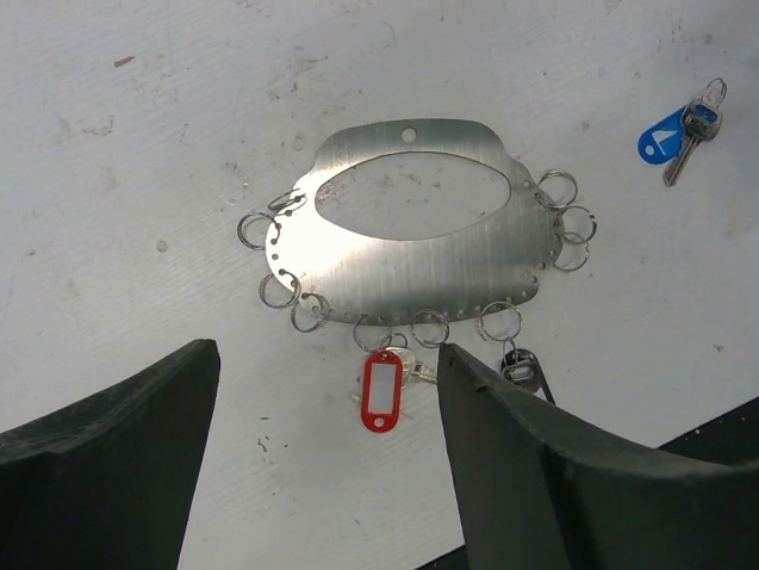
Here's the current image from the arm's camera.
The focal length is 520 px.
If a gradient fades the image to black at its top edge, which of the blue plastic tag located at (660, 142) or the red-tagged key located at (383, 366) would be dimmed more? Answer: the blue plastic tag
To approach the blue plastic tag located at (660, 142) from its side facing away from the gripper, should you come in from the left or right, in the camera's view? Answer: right
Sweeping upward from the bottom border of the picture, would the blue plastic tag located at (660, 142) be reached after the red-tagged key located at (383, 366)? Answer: yes
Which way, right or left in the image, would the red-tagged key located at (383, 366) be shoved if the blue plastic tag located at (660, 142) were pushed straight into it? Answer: left
